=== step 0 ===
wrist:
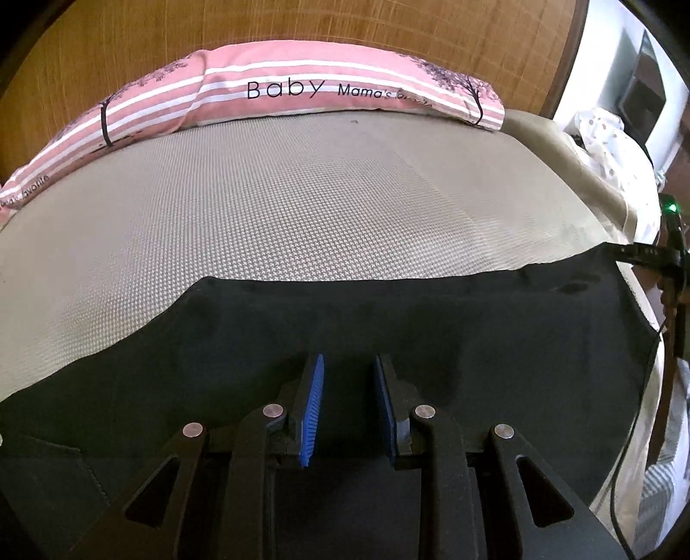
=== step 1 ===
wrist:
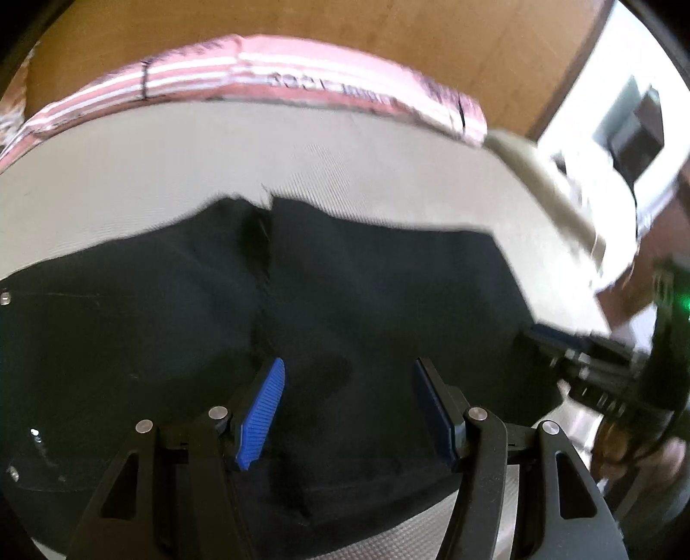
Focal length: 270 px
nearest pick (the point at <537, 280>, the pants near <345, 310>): pants near <345, 310>
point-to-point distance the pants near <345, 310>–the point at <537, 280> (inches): 11.5
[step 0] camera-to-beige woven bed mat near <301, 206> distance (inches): 7.5
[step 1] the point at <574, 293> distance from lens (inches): 13.1
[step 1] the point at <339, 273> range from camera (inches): 7.3
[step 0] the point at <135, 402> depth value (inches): 3.6
